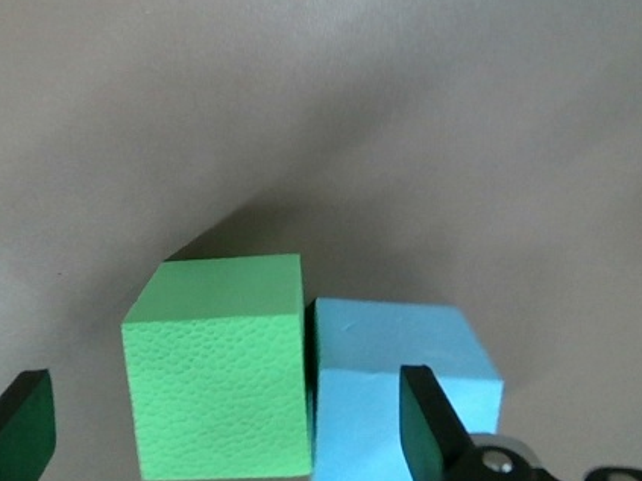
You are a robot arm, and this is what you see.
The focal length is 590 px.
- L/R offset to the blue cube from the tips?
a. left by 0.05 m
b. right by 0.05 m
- b
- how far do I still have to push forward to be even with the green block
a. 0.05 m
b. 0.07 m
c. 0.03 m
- c
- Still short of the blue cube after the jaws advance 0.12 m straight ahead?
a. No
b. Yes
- a
